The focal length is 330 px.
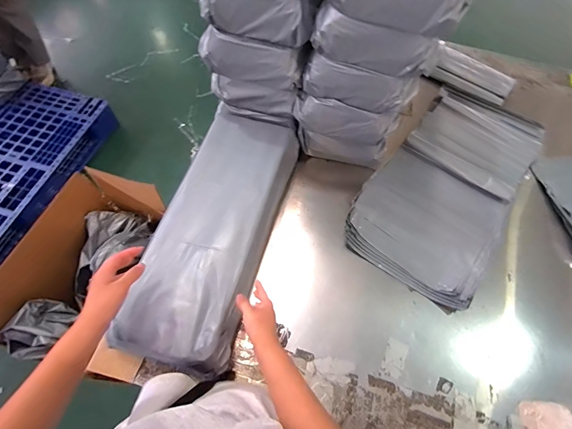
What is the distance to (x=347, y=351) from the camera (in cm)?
72.4

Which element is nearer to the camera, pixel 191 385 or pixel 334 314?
pixel 191 385

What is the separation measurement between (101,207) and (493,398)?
1.026 m

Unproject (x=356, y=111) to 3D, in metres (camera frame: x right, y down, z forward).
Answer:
(0.172, -0.248, 0.789)

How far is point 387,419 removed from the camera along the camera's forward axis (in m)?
0.666

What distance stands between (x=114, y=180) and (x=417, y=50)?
0.772 meters

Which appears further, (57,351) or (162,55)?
(162,55)

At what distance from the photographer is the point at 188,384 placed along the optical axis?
0.578 metres

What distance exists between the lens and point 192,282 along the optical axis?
682 millimetres

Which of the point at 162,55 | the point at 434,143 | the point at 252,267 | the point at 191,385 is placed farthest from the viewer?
the point at 162,55

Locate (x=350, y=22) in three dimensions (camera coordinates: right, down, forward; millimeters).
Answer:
(120, -351, 601)

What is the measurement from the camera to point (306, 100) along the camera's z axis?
81.4 centimetres

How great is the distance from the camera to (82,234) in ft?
2.828

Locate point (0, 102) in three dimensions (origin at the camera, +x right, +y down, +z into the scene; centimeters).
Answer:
(-155.4, -61.3, 189.6)

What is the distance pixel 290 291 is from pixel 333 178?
0.395m

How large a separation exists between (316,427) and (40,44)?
103.54 inches

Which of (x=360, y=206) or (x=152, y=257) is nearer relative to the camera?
(x=152, y=257)

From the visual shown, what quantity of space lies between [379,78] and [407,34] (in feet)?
0.389

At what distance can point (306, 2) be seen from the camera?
64.6 cm

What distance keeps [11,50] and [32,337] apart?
216.0 centimetres

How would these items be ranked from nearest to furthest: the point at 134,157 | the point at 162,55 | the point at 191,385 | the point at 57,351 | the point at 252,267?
the point at 57,351
the point at 191,385
the point at 252,267
the point at 134,157
the point at 162,55

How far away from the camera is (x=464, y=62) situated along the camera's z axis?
1.127 m

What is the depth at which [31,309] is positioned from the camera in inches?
29.45
